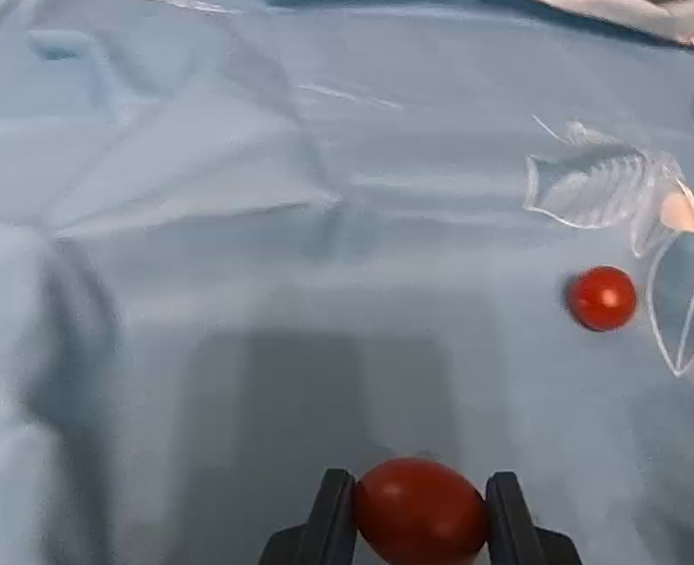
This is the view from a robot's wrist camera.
How far do you reckon the point at column 69, row 428 is from the point at column 295, row 202?
1. 7.6 cm
2. 10.8 cm
2
Which one is farther, camera-wise: the point at column 148, row 376 or the point at column 478, row 150?
1. the point at column 148, row 376
2. the point at column 478, row 150
2
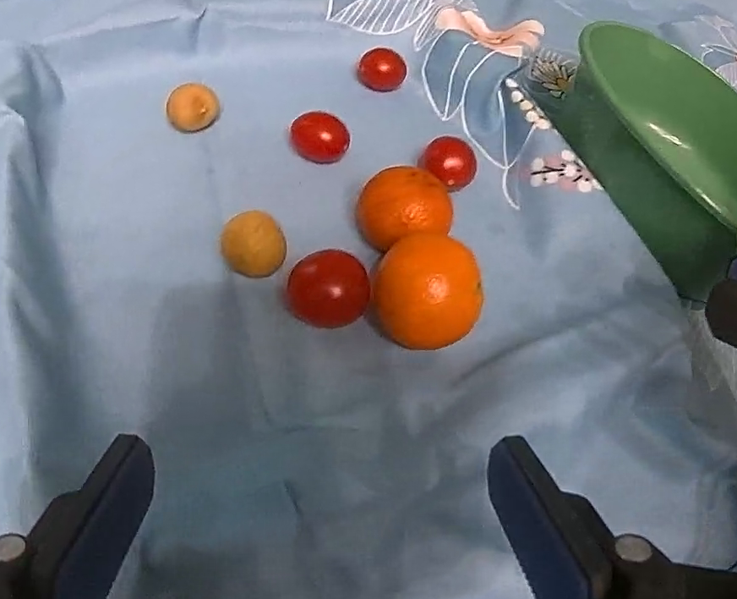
How far do you reckon the point at column 560, row 30 is from the point at column 84, row 170?
1. 43.2 cm
2. 91.0 cm
1
Which one is farther, camera-wise: the point at column 560, row 30 or the point at column 424, row 112?
1. the point at column 424, row 112
2. the point at column 560, row 30
2
